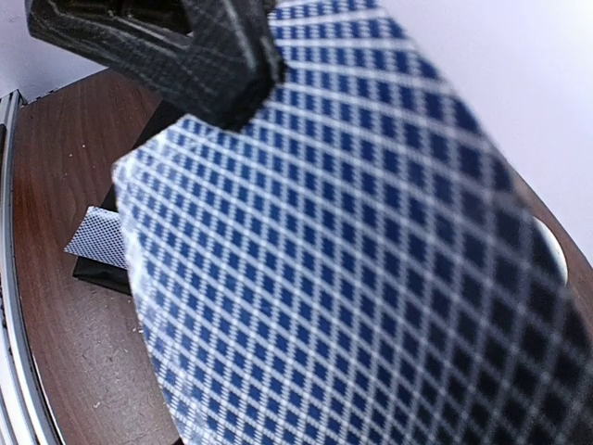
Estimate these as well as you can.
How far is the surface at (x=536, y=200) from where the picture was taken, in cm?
41.6 centimeters, roughly.
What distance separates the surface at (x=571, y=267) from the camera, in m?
Roughly 0.353 meters from the viewpoint.
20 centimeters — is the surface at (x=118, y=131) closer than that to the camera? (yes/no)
No
